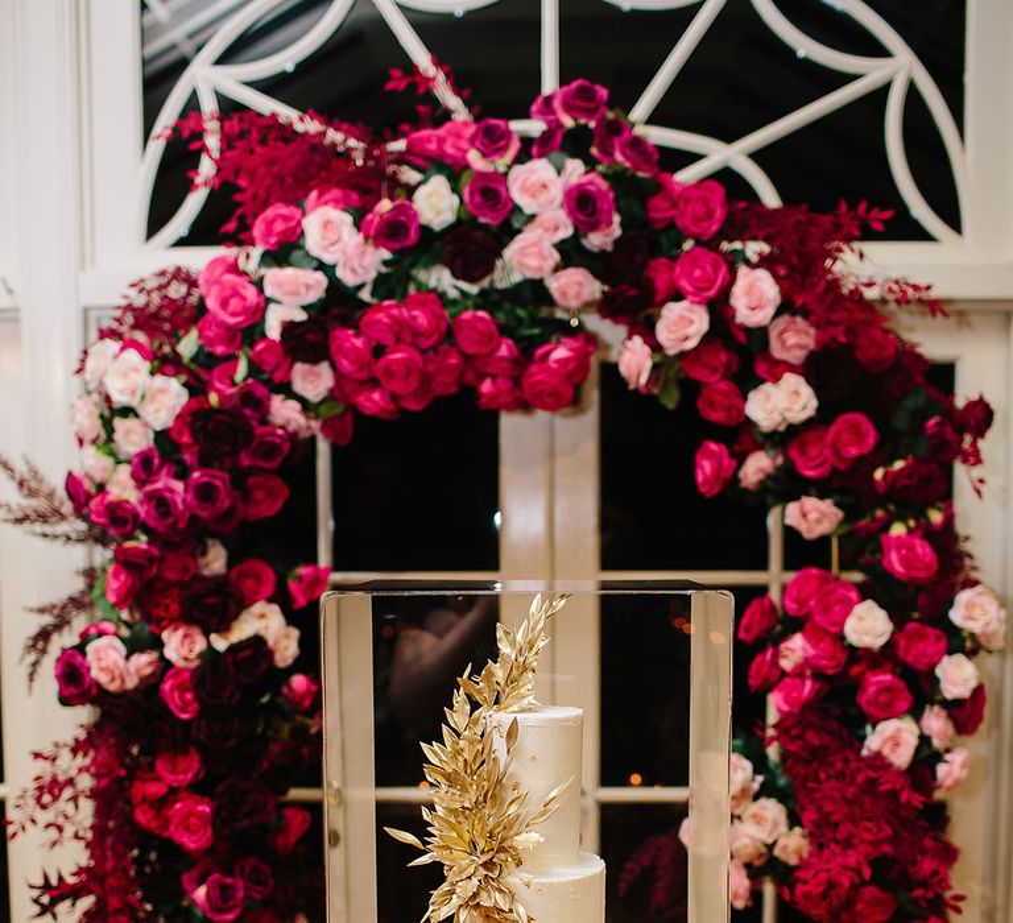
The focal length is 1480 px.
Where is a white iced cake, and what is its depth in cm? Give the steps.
Position in the image: (559, 851)
Edge pixels: (536, 706), (567, 922)
Span in the image = √((567 − 536)² + (922 − 706)²) = 218 px
Real span ≈ 21.9 cm
Distance from the camera = focal length × real span / span in the image = 1480 × 21.9 / 218 = 148.7 cm
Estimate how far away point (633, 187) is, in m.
2.10
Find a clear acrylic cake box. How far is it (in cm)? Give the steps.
Position in the image: (586, 667)
Edge pixels: (325, 727), (728, 739)
Span in the image = √((728 − 325)² + (739 − 727)²) = 403 px
Real span ≈ 42.3 cm
Distance from the camera = focal length × real span / span in the image = 1480 × 42.3 / 403 = 155.3 cm
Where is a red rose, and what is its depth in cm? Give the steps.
Position in the image: (909, 558)
Edge pixels: (880, 539), (935, 574)
Span in the image = √((935 − 880)² + (574 − 539)²) = 65 px
Real span ≈ 9.1 cm
Distance from the camera = focal length × real span / span in the image = 1480 × 9.1 / 65 = 207.2 cm
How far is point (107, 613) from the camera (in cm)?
214.7
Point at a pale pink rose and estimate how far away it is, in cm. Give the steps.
Position in the image: (294, 285)
Edge pixels: (264, 284), (326, 288)
Span in the image = √((326 − 264)² + (288 − 284)²) = 62 px
Real span ≈ 8.6 cm
Distance from the camera = focal length × real span / span in the image = 1480 × 8.6 / 62 = 205.3 cm
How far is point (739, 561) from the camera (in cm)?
232.2
